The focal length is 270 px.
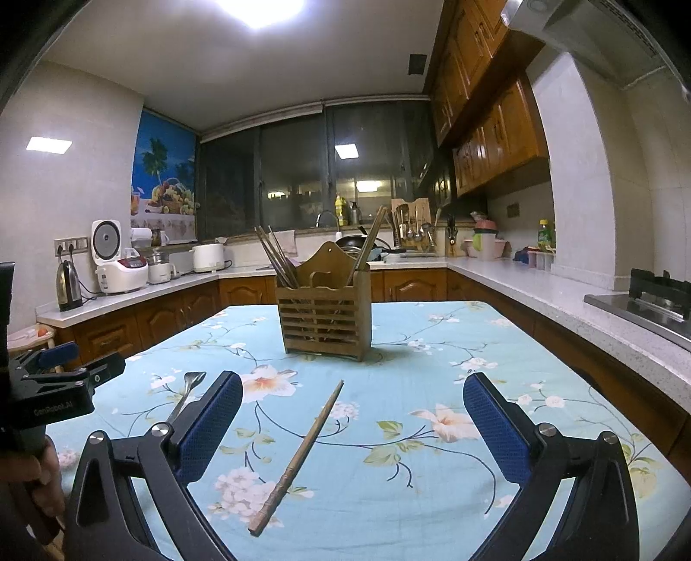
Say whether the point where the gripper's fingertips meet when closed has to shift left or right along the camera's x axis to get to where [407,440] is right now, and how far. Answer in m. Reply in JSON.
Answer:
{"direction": "right", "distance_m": 0.050}

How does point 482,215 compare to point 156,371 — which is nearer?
point 156,371

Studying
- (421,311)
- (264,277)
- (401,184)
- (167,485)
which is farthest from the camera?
(401,184)

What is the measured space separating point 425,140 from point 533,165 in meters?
1.259

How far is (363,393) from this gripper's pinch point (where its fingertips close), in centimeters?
18.1

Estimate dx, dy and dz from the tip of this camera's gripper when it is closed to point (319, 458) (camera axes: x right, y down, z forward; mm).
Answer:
(-26, 101, 62)

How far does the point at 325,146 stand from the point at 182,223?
136.3 centimetres

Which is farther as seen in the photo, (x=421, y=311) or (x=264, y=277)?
(x=264, y=277)

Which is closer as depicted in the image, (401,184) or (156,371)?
(156,371)

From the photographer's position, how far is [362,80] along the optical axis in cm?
153.7

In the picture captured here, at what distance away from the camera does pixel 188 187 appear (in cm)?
190.4

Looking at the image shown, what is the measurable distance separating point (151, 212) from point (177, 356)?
1.787 m

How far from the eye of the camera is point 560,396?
0.214 metres

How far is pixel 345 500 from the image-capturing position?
146 mm

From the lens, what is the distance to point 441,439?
7.91 inches

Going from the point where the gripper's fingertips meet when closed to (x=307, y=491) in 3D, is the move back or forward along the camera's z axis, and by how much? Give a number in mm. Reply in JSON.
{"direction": "forward", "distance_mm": 26}

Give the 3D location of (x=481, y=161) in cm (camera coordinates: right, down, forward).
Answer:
(73.3, -74.1, 120.5)

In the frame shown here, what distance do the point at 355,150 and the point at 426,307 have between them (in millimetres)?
1734

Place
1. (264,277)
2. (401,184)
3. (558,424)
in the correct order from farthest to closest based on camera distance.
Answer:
(401,184), (264,277), (558,424)

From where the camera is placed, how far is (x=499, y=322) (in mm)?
484

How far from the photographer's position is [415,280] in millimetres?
1332

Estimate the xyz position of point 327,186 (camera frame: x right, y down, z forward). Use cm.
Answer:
(-17.9, -85.5, 196.9)

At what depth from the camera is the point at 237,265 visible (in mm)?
2001

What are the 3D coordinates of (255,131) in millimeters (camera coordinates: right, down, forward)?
(-833, -1451, 1919)

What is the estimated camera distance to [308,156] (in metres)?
1.936

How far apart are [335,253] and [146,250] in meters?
1.652

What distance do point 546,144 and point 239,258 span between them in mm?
2115
